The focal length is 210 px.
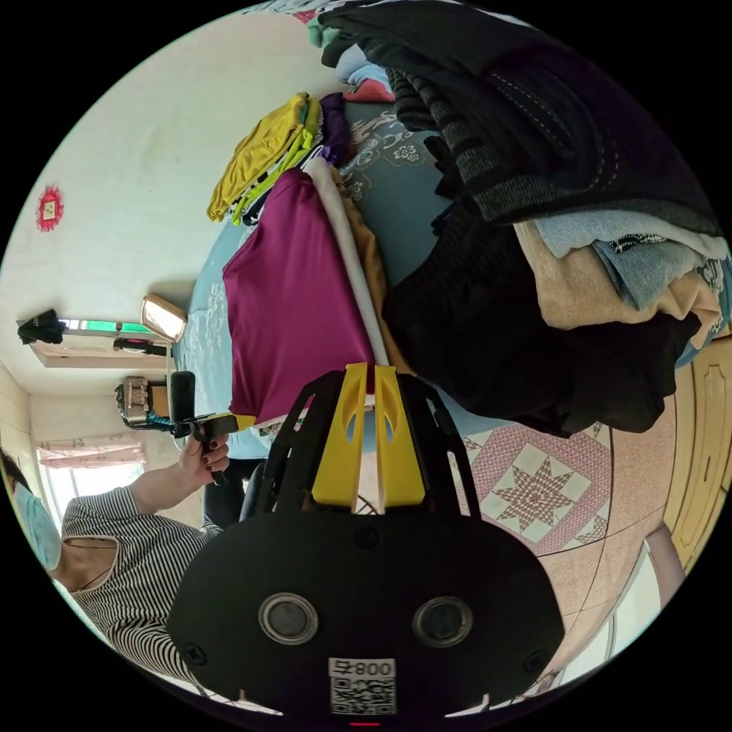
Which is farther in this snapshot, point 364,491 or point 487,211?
point 364,491

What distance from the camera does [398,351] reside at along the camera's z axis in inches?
8.95

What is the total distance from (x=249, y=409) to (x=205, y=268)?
45.04 inches

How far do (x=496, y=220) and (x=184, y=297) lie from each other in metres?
1.780

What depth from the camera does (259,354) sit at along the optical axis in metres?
0.339

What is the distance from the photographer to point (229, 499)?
740mm

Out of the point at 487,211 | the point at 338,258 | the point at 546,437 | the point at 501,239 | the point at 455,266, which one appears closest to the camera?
the point at 487,211

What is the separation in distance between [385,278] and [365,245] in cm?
6.0

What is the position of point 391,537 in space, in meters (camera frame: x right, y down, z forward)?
(0.006, 0.042, 0.044)

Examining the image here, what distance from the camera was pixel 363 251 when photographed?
0.277 meters

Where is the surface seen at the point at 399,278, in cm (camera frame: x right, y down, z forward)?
(4.2, -12.6, 27.5)

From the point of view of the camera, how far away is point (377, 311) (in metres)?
0.244

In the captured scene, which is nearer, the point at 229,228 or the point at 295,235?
the point at 295,235

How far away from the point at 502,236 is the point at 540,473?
34.33 inches

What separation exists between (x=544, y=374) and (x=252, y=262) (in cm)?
46.9

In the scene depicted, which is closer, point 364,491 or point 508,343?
point 508,343

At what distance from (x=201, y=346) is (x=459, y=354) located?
1.185m

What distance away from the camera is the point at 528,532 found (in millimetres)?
599

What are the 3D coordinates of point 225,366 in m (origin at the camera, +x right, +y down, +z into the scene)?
(-0.516, -0.017, 0.665)

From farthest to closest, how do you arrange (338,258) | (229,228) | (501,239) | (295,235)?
1. (229,228)
2. (295,235)
3. (338,258)
4. (501,239)

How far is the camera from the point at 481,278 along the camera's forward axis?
0.170 metres

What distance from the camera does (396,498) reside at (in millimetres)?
59

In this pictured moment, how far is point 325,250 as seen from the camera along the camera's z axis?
249 mm
